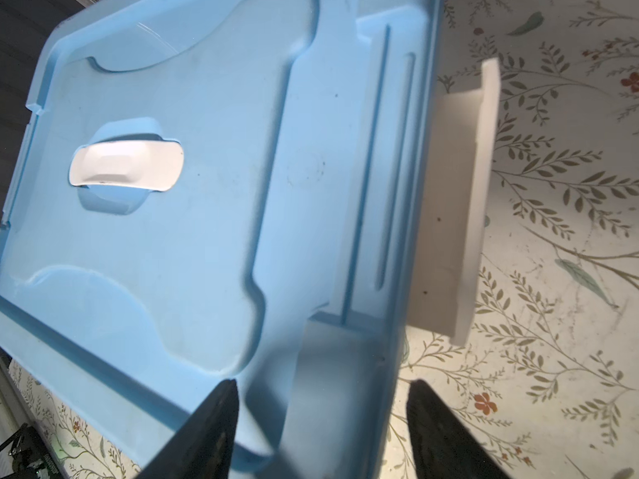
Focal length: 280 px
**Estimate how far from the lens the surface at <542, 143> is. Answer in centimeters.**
21.9 centimeters.

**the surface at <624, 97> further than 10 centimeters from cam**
Yes.

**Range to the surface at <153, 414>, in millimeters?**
113 millimeters.

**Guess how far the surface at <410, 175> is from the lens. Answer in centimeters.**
8.6 centimeters.

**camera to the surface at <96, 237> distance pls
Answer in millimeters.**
159 millimeters.

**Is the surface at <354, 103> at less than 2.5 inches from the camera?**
No.

